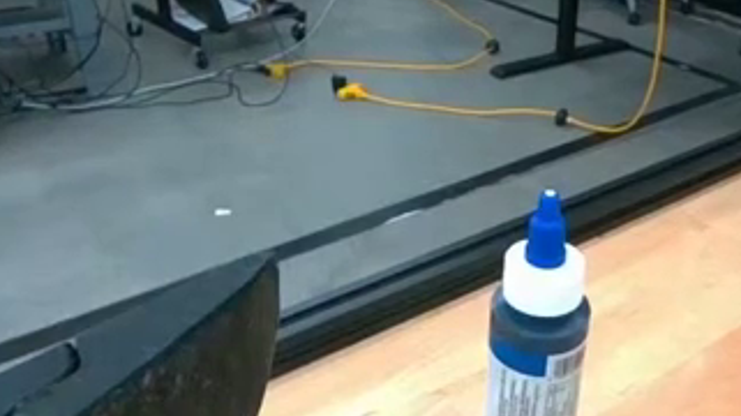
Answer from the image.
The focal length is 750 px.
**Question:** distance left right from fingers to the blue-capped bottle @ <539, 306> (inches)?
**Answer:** Right by 0.5in.

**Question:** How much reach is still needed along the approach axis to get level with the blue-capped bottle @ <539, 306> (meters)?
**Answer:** 0.117m.

